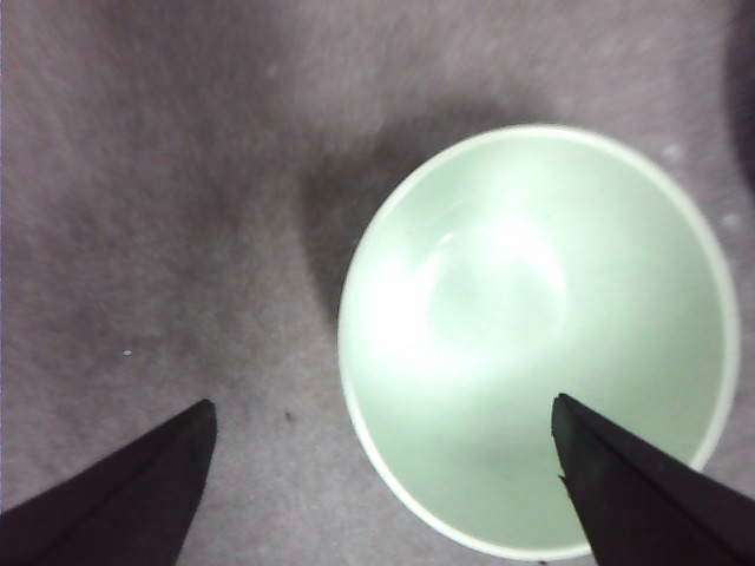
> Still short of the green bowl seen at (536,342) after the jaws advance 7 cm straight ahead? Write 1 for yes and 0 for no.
1
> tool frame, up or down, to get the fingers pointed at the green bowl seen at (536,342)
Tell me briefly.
The gripper should go down.
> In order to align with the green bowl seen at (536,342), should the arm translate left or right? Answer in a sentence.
Relative to my fingers, the green bowl seen at (536,342) is on my right.
